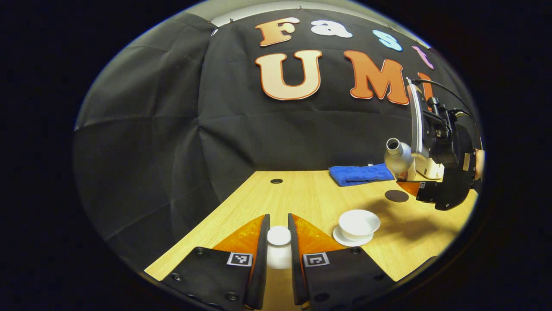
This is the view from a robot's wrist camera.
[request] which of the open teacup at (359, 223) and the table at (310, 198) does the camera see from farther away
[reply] table
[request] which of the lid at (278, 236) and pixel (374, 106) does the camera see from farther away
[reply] pixel (374, 106)
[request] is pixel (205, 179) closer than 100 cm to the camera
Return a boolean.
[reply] True
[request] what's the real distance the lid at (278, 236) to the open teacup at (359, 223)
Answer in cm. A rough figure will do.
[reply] 20
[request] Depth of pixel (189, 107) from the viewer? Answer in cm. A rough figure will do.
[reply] 51
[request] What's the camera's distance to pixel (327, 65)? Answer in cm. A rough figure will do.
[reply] 48
